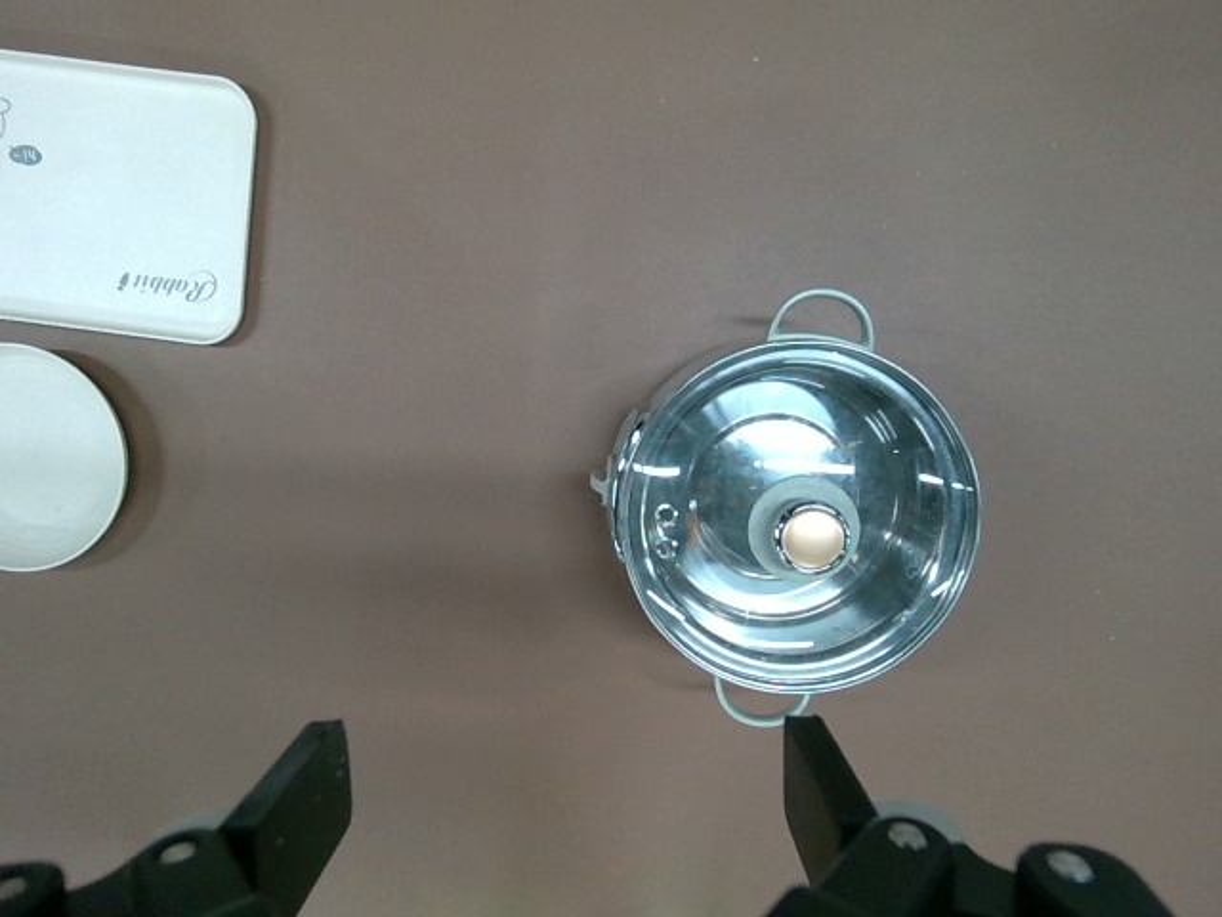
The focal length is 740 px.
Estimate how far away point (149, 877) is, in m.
0.098
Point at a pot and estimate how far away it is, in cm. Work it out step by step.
Position in the image: (791, 491)
Endpoints: (646, 613), (946, 412)
Apparent size = √((946 - 646)² + (613 - 412)²) = 361 px
True size ≈ 23.9 cm
Distance = focal length · true size / apparent size = 740 · 23.9 / 361 = 49.0 cm
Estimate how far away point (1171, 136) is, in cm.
58.0
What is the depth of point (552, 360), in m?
0.625
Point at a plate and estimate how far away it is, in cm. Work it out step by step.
Position in the image: (62, 434)
Endpoints: (63, 360), (63, 562)
Apparent size = 562 - 360 = 202 px
True size ≈ 17.8 cm
Distance = focal length · true size / apparent size = 740 · 17.8 / 202 = 65.2 cm
